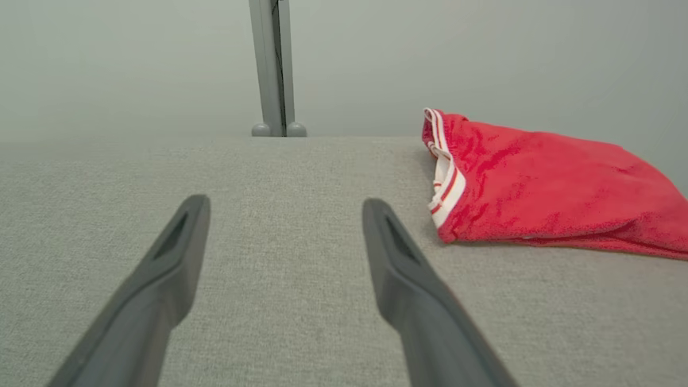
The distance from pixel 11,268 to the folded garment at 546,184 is 435 mm.
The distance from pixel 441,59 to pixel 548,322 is 518 mm.
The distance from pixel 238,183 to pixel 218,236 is 80 mm.
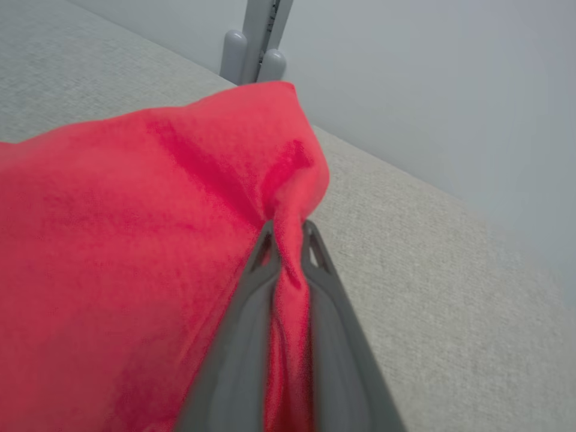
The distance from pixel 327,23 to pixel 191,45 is 240 mm.
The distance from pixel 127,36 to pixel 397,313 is 292 mm.
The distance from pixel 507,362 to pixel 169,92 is 306 mm.
